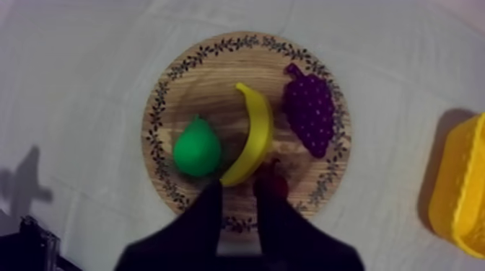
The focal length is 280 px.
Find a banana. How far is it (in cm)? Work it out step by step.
Location: (248, 162)
Edge pixels: (242, 181), (257, 92)
Size in the image = √((257 - 242)² + (181 - 92)²) = 90 px
Actual size ≈ 12.2 cm
Depth = focal length × actual size / size in the image = 280 × 12.2 / 90 = 38.0 cm
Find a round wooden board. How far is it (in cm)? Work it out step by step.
Location: (246, 58)
Edge pixels: (142, 120), (350, 127)
Size in the image = √((350 - 142)² + (127 - 120)²) = 208 px
Actual size ≈ 30.7 cm
Depth = focal length × actual size / size in the image = 280 × 30.7 / 208 = 41.3 cm
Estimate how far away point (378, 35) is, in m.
0.411
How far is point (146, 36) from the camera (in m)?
0.423
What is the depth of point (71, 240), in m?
0.397
